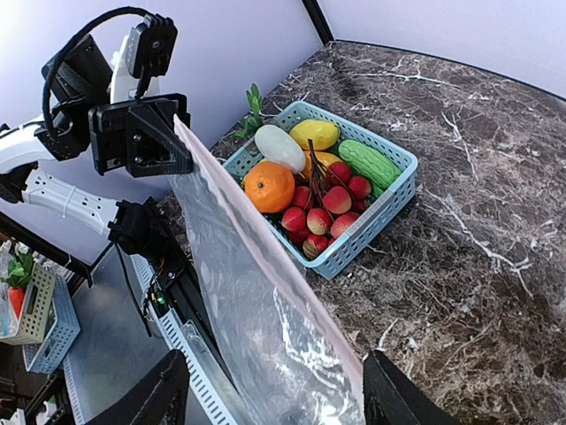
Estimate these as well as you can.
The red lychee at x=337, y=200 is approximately four centimetres in width.
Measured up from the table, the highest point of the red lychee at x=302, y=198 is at seven centimetres.
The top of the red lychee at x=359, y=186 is five centimetres above the table.
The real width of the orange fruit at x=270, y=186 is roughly seven centimetres.
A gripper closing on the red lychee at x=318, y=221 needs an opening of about four centimetres.
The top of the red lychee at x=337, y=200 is eight centimetres above the table.
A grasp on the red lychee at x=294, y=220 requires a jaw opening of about three centimetres.
